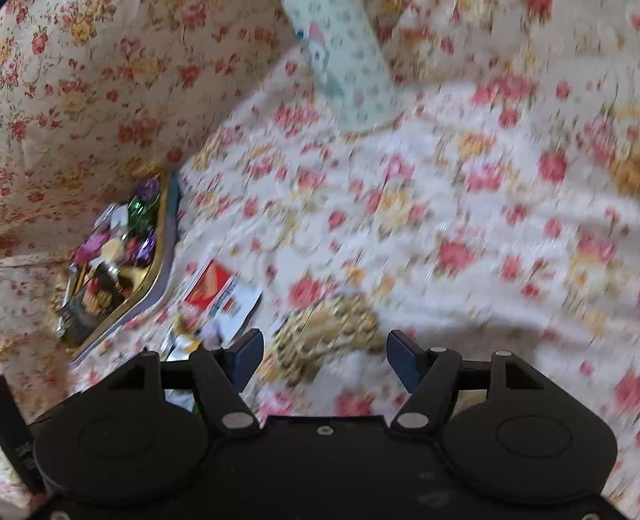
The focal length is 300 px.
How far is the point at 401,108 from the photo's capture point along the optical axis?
0.239 meters

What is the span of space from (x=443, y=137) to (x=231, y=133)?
25.2 cm

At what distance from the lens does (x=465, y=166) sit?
0.196 meters

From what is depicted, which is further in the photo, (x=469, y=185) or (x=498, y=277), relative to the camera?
(x=469, y=185)

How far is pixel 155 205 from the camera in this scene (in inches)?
12.06

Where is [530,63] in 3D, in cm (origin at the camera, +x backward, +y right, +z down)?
(-14.3, 14.8, -14.6)

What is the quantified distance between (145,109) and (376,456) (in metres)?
0.370

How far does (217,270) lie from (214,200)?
98 mm

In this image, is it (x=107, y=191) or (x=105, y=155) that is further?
(x=107, y=191)

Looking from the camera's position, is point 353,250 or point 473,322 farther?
point 353,250

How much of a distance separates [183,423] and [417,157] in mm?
224

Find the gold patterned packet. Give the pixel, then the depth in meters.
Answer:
(327, 324), 0.196 meters

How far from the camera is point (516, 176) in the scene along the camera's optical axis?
0.175m

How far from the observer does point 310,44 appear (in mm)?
200

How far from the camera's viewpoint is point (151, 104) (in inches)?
10.19

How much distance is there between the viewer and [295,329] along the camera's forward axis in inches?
8.06

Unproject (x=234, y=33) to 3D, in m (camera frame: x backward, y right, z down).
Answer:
(-0.228, -0.096, -0.236)

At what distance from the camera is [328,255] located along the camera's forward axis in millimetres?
218
